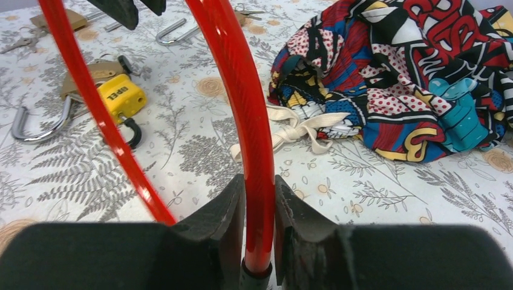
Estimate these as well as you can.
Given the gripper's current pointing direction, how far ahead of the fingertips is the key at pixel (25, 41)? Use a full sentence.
The fingertips would draw even with the key at pixel (25, 41) after a forward move of 280 millimeters.

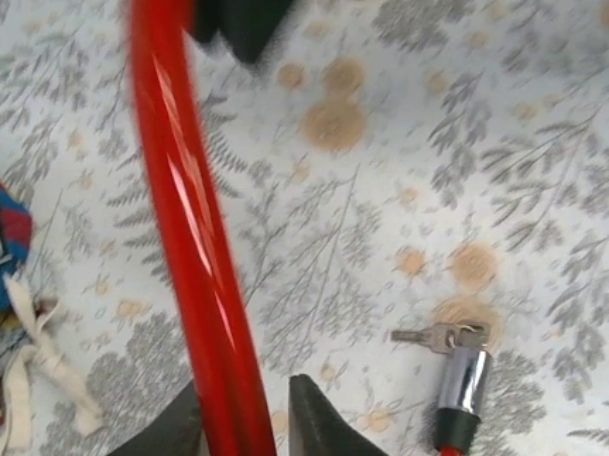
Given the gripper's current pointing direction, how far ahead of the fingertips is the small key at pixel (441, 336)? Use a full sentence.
The fingertips would draw even with the small key at pixel (441, 336) after a forward move of 145 millimeters.

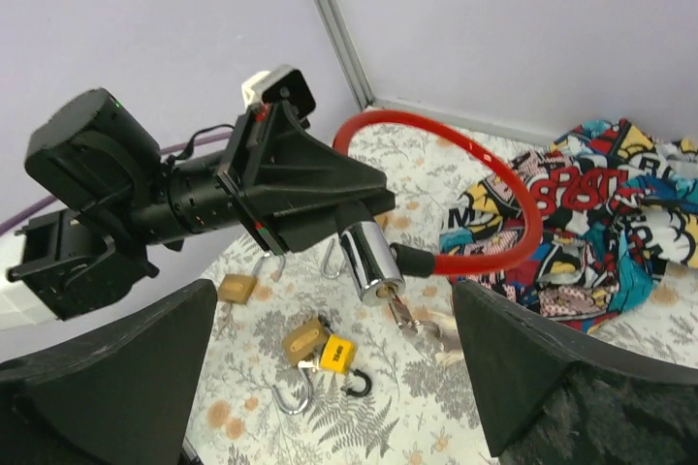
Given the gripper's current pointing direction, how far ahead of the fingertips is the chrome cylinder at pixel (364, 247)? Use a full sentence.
The fingertips would draw even with the chrome cylinder at pixel (364, 247) after a forward move of 55 millimeters.

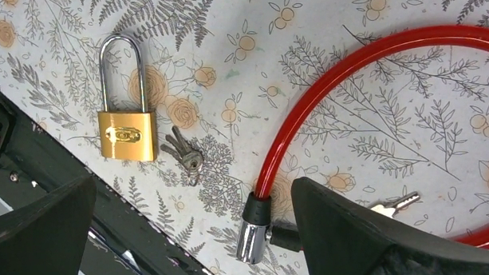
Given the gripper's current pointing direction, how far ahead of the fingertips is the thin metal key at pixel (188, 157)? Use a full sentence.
The fingertips would draw even with the thin metal key at pixel (188, 157) after a forward move of 108 millimeters.

